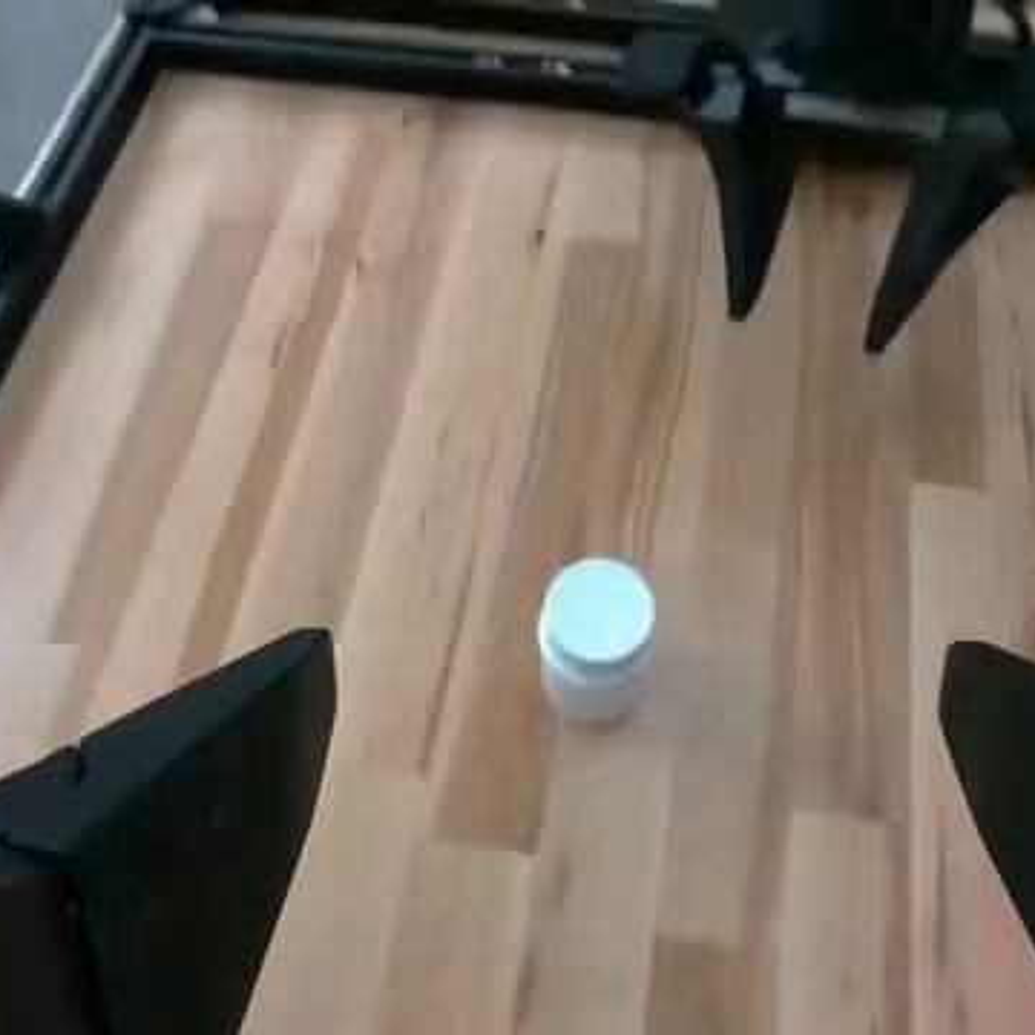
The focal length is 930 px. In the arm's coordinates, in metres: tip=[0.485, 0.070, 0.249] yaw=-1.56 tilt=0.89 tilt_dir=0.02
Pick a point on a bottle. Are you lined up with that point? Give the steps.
Bottle: at (599, 633)
Spot straight below the gripper: (614, 949)
Error right in the image ≈ -0.004 m
Error up in the image ≈ 0.083 m
Image right, in the arm's axes = (cos(yaw), sin(yaw)) = (cos(-1.56), sin(-1.56)) = (0.011, -1.000)
Image up, in the arm's axes = (-sin(yaw), cos(yaw)) = (1.000, 0.011)
Move = error right × image right + error up × image up = -0.004 × (0.011, -1.000) + 0.083 × (1.000, 0.011) = (0.083, 0.005) m
Goal = tip + move = (0.485, 0.070) + (0.083, 0.005) = (0.568, 0.075) m
Length of the move = √(0.083² + 0.005²) = 0.083 m
Lined up (within 0.02 m)? 0.083 ≥ 0.02, so no
